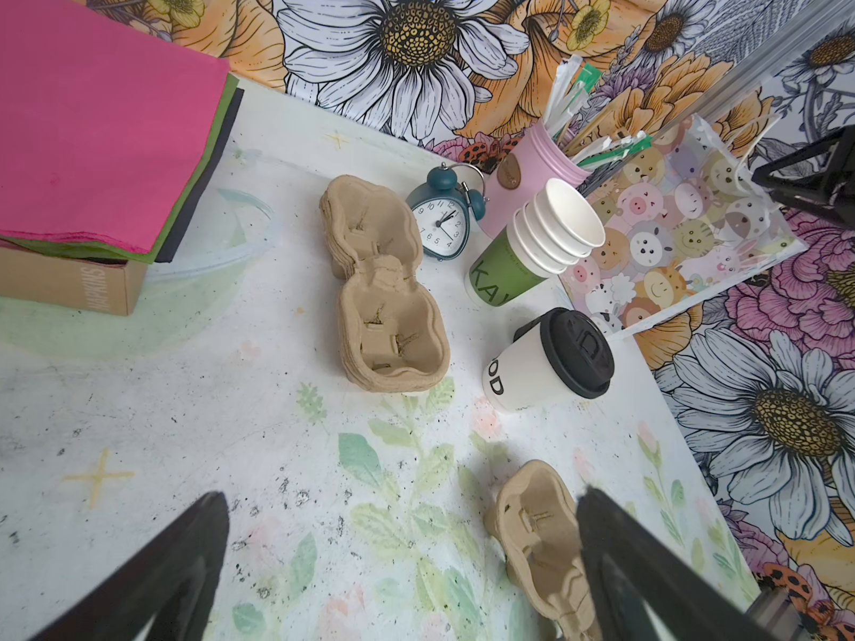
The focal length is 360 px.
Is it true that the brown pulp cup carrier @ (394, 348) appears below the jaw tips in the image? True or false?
False.
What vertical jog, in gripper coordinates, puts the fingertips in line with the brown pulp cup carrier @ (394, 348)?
Down by 10.4 cm.
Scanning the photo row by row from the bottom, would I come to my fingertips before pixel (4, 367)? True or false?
True.
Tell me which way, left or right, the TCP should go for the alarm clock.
Right.
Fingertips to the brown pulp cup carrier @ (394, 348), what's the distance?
Roughly 26.0 cm.
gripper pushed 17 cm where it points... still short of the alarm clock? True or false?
True.
